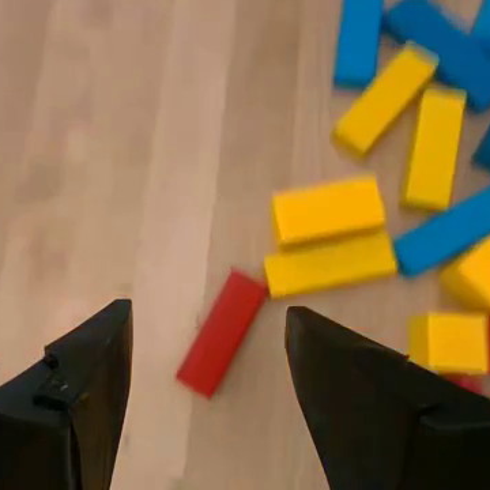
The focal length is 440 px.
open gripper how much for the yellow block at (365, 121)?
I'd say 0.026 metres.
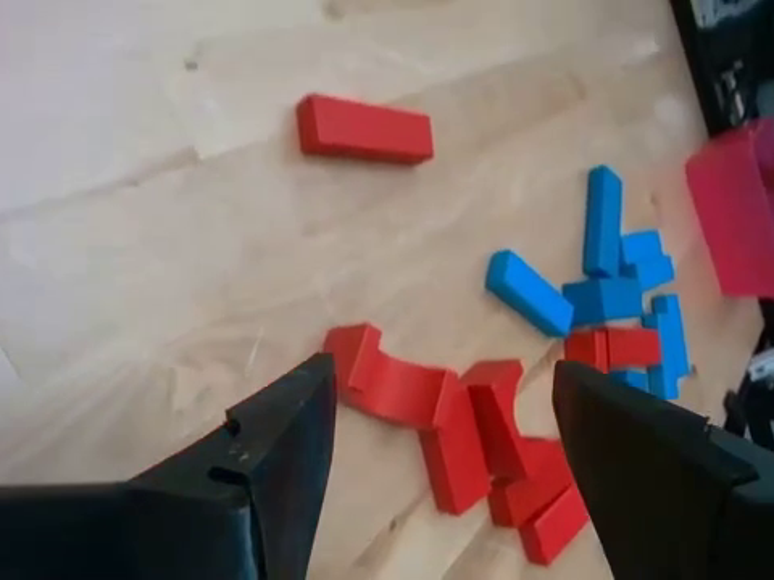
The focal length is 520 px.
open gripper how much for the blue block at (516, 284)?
I'd say 0.028 metres.
